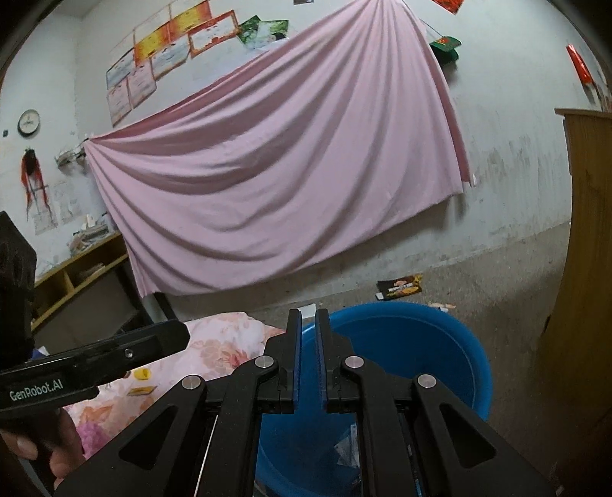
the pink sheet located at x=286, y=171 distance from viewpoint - 37 inches.
